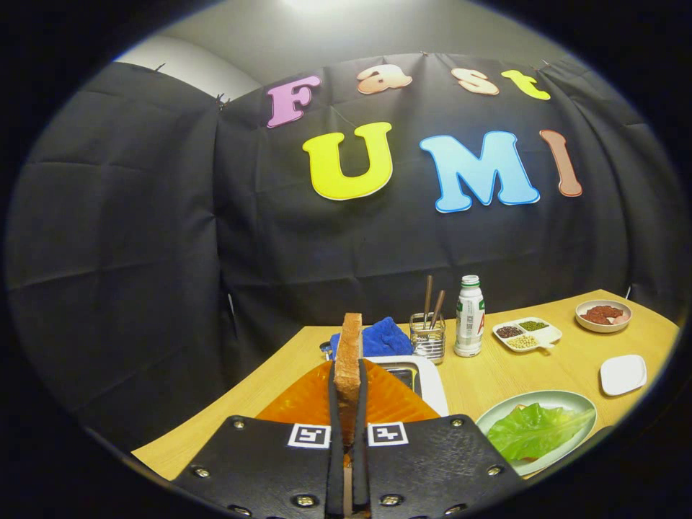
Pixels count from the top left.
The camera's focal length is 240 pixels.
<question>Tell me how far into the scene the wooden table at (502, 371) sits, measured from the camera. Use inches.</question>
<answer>about 13.5 in</answer>
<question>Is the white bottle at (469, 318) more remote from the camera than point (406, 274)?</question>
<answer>no</answer>
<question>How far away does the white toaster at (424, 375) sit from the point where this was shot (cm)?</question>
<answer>about 18.9 cm</answer>
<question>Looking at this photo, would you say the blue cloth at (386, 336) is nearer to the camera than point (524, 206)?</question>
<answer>yes</answer>
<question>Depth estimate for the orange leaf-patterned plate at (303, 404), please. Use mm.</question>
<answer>about 85 mm</answer>
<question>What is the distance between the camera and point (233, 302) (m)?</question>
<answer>about 0.903 m</answer>
